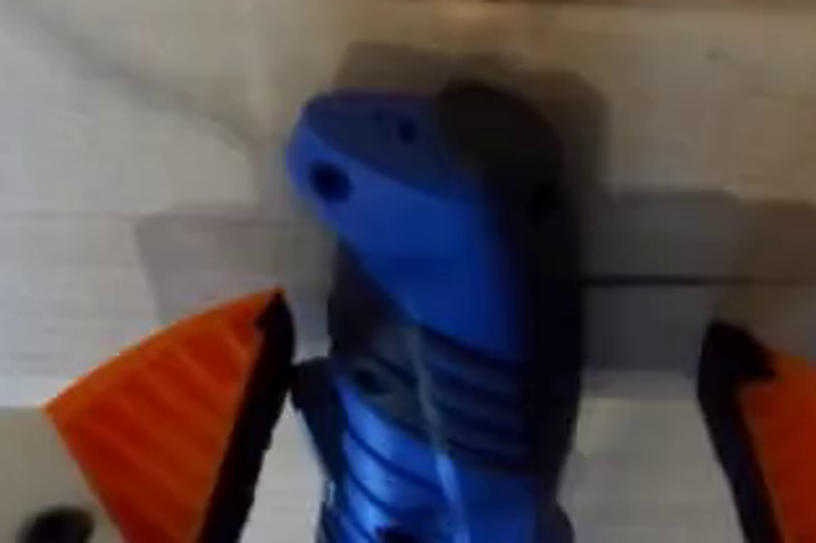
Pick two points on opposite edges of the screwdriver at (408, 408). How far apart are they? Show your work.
True size ≈ 6.0 cm
Edge pixels: (303, 412), (578, 403)
Apparent size = √((578 − 303)² + (412 − 403)²) = 275 px
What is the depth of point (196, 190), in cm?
18.9
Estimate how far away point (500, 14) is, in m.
0.165
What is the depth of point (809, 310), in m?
0.202
